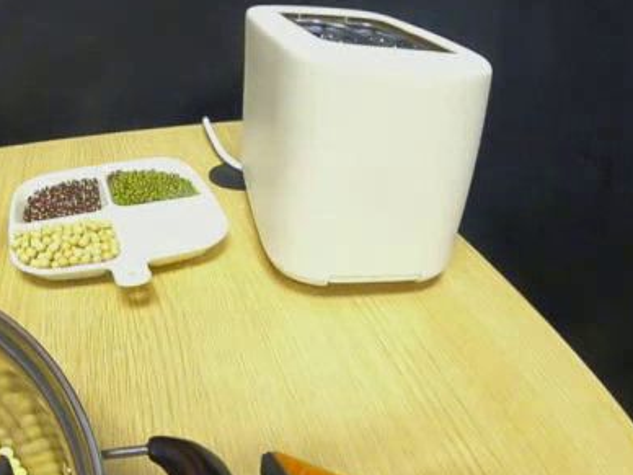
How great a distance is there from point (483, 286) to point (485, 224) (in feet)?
1.646

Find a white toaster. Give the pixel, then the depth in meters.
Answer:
(366, 144), 0.283 meters

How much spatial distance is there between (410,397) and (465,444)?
0.147 ft

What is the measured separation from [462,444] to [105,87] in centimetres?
60.0

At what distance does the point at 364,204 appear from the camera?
12.02 inches

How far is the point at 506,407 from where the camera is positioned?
10.79 inches

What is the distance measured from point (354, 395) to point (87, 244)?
0.210 meters

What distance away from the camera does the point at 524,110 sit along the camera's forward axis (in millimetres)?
730

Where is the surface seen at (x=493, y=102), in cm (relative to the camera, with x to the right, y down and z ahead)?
(29.0, -22.8, 76.2)

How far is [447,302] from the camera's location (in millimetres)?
351

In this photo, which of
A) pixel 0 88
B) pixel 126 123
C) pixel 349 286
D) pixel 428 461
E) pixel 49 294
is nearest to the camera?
pixel 428 461

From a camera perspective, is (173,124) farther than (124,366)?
Yes

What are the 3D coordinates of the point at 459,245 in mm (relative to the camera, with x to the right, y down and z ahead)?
(118, 7, 416)

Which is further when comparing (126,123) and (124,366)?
(126,123)

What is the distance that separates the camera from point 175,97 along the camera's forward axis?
0.654m

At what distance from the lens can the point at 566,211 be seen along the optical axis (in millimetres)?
733

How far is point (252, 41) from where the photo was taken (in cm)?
38.3

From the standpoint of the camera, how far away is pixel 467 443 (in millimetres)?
249
